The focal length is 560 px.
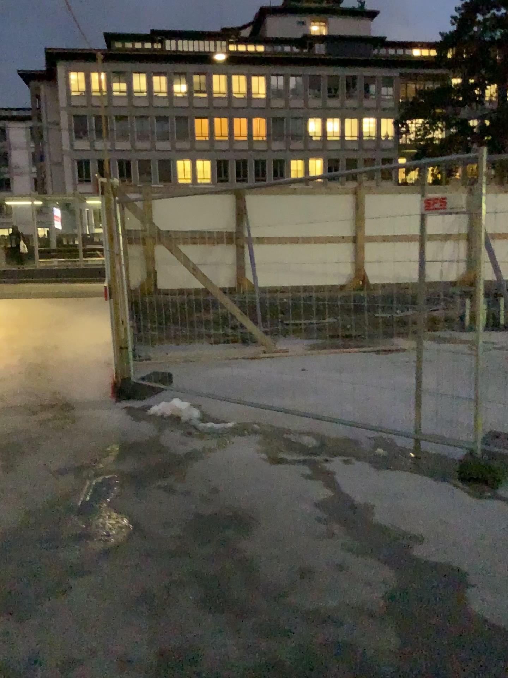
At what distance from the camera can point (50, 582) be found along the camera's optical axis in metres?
2.53

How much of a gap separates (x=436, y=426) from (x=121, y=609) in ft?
7.98

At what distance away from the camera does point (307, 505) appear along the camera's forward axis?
317cm

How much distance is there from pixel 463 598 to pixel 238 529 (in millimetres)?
1125

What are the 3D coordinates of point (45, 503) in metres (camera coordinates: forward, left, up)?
(3.31, 1.23, -1.01)

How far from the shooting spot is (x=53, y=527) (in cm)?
303

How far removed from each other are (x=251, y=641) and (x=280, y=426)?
239 cm

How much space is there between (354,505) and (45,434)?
2639 millimetres

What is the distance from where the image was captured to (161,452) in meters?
4.04

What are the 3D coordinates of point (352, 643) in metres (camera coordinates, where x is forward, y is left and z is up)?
(2.09, -0.37, -1.16)

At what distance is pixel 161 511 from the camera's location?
3.16 m

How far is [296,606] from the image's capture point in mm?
2301

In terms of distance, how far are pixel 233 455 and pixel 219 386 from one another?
109 centimetres

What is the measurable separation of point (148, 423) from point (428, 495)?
237 centimetres

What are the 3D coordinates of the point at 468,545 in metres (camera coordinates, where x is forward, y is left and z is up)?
(2.72, -1.05, -1.04)

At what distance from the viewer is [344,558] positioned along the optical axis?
263 cm

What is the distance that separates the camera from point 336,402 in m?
4.70

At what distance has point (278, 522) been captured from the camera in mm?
2998
